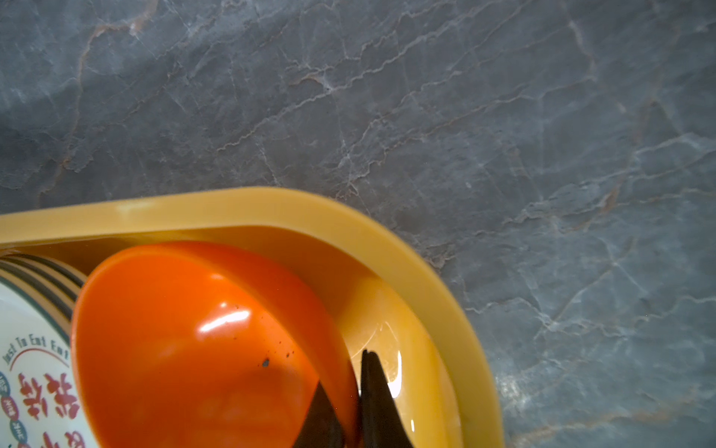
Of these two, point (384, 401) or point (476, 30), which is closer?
point (384, 401)

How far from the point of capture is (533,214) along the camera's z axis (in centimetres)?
10.7

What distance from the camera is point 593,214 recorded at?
0.102 m

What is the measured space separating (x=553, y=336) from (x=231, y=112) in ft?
0.607

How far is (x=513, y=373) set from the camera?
0.385 feet

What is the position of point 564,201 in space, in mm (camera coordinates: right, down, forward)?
(89, -8, 103)

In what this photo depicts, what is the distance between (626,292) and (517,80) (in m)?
0.093

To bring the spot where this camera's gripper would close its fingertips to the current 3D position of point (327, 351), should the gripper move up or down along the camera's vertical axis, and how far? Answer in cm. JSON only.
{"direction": "up", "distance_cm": 1.8}

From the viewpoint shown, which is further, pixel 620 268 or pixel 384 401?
pixel 620 268

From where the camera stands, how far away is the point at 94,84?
0.492 feet

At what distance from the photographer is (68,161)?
16.3 centimetres

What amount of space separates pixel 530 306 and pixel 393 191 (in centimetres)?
7.8

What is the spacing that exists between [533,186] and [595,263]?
0.039m

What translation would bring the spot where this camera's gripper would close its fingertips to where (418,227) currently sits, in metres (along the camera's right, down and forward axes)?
(0.033, -0.048, 0.024)

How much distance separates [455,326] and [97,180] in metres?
0.218

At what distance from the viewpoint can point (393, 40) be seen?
0.360 ft

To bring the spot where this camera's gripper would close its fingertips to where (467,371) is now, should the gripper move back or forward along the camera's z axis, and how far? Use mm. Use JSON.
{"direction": "back", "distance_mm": 46}

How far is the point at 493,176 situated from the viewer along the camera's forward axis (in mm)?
108

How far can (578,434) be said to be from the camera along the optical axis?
0.115 m

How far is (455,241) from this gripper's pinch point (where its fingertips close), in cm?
6.8

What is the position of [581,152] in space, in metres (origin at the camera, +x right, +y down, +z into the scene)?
(0.093, -0.026, 0.100)

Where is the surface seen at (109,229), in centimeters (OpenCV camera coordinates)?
(-6.1, 0.2, 6.4)

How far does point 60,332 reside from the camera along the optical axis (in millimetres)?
112

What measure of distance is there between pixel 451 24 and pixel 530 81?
3.9 cm

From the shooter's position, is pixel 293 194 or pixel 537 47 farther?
pixel 537 47
